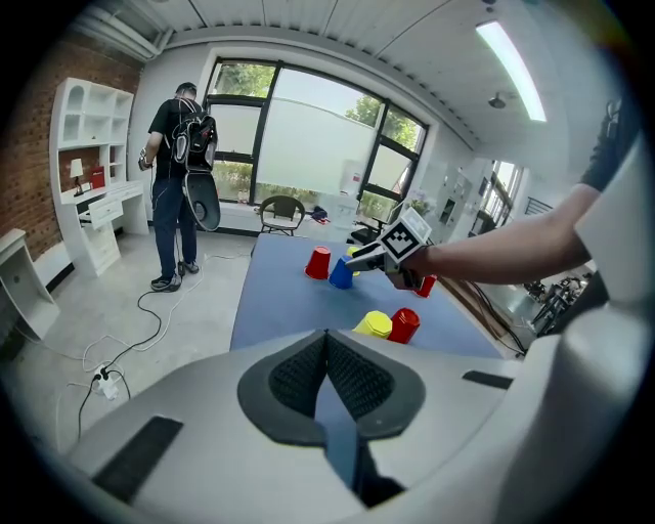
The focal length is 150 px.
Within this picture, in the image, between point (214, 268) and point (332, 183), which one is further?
point (332, 183)

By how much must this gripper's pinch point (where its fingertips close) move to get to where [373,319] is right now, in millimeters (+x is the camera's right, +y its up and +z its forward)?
(72, -53, 132)

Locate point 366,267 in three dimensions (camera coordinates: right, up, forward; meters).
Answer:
(0.094, -0.025, 0.343)

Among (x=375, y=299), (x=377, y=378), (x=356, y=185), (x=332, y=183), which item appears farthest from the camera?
(x=332, y=183)

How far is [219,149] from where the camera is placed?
5.593 ft

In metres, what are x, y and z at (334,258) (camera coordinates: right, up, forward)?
(0.033, -0.007, 0.574)

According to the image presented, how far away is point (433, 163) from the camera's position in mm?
2076

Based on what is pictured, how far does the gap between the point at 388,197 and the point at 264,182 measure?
85.87 inches

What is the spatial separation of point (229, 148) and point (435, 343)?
2.804 meters

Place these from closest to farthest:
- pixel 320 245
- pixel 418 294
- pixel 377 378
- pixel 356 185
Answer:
pixel 377 378, pixel 418 294, pixel 320 245, pixel 356 185

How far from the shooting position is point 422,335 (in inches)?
12.86

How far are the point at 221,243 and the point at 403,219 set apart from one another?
2.184m

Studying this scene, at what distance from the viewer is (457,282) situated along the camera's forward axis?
2301 millimetres

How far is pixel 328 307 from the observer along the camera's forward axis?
1.147 ft

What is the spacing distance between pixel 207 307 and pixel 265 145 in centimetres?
214.3

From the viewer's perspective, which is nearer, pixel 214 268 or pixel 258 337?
pixel 258 337

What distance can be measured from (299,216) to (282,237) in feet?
5.512

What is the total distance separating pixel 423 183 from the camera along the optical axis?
2282 millimetres

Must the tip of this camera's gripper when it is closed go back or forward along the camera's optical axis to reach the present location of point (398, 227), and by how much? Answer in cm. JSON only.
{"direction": "forward", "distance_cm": 14.9}

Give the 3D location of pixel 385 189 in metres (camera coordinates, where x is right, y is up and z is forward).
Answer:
(1.105, 1.230, 2.609)

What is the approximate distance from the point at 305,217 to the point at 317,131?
1.321 metres

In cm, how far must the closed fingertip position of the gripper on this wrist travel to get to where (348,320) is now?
24.0

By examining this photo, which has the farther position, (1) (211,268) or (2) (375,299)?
(1) (211,268)

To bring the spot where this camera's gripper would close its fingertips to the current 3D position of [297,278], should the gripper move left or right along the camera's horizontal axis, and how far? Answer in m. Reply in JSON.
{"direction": "left", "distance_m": 0.085}

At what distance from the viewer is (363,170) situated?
2.304 meters

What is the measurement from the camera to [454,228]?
2444mm

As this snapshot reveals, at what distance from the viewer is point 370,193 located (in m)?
2.618
